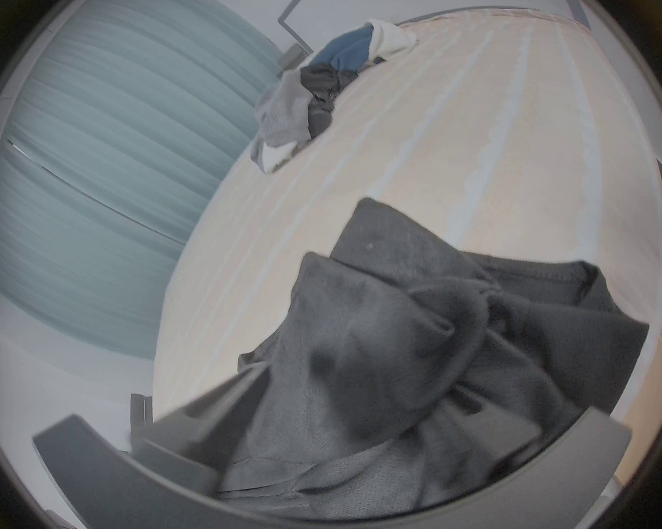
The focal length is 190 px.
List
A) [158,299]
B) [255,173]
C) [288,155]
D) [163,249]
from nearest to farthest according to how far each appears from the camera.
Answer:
1. [288,155]
2. [255,173]
3. [163,249]
4. [158,299]

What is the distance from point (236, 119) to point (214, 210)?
3.091 feet

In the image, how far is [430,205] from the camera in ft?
0.391

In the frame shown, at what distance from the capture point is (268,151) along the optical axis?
314 mm

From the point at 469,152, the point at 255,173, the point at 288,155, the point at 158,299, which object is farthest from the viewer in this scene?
the point at 158,299

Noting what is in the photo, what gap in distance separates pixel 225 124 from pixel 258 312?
152.3 centimetres

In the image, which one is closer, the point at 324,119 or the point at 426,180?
the point at 426,180

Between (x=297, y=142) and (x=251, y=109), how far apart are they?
4.402ft

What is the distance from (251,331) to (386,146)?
24.6 cm

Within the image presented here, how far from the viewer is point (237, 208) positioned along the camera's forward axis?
1.377ft

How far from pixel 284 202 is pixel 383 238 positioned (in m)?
0.173

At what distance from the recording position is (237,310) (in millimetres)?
227

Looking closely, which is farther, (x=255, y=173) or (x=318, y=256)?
(x=255, y=173)

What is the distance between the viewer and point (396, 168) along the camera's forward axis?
0.151 metres

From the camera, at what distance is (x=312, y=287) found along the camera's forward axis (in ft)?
0.570

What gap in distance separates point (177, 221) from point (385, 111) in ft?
5.246

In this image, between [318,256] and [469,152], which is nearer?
[469,152]

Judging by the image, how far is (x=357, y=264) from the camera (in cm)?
15.4

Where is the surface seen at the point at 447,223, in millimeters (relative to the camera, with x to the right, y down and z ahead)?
(75, -27, 107)

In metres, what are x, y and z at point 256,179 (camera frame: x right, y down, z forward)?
(-0.184, -0.212, 0.419)

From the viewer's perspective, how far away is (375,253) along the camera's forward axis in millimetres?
146

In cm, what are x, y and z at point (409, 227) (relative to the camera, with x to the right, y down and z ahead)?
(5.2, -2.5, 11.8)

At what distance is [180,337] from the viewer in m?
0.398
